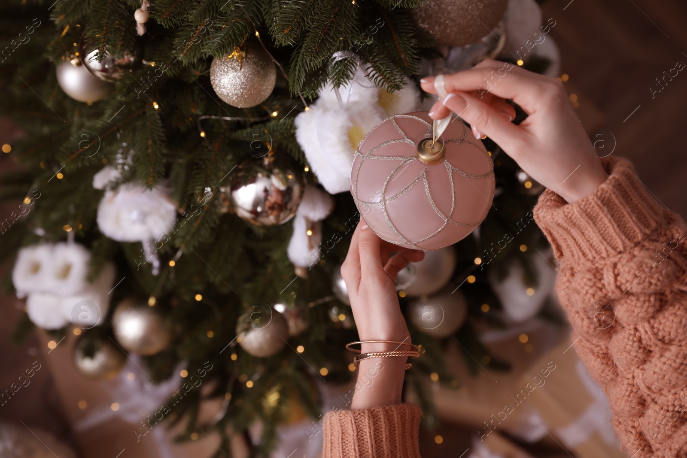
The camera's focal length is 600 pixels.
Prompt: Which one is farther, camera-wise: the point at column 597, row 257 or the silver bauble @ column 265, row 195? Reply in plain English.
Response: For the point at column 597, row 257 versus the silver bauble @ column 265, row 195, the deeper object is the silver bauble @ column 265, row 195.

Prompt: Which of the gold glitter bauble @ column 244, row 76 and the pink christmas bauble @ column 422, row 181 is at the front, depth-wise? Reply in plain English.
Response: Out of the gold glitter bauble @ column 244, row 76 and the pink christmas bauble @ column 422, row 181, closest to the camera is the pink christmas bauble.

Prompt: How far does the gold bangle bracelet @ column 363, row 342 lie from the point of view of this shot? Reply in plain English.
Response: The distance between the lens and the gold bangle bracelet @ column 363, row 342 is 50.6 cm.

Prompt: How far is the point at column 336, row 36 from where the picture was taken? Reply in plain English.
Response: The camera is separated from the point at column 336, row 36 by 46.5 cm.

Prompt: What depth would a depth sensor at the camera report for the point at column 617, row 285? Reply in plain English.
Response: The point at column 617, row 285 has a depth from the camera of 41.4 cm.

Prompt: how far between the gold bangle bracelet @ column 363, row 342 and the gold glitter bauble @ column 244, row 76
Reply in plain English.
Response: From the gold bangle bracelet @ column 363, row 342 to the gold glitter bauble @ column 244, row 76 it is 24.8 cm.

